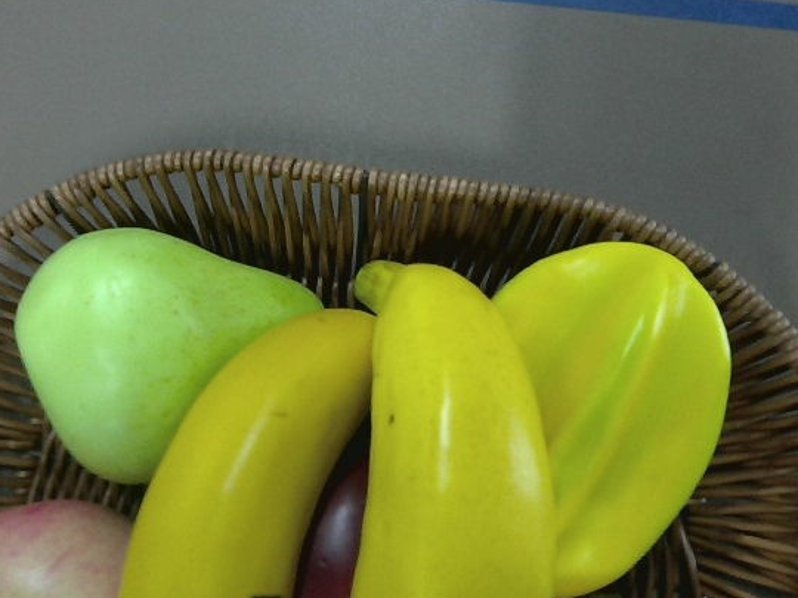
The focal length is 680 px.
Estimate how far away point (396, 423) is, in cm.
14.5
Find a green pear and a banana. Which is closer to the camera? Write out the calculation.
Green pear: at (130, 315), depth ~ 18.1 cm
Banana: at (226, 511), depth ~ 15.2 cm
Compare the depths: 15.2 < 18.1
Closer: banana
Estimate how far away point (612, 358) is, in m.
0.17
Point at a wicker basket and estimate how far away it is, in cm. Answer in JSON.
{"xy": [758, 539], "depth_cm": 20.8}
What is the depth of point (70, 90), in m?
0.27
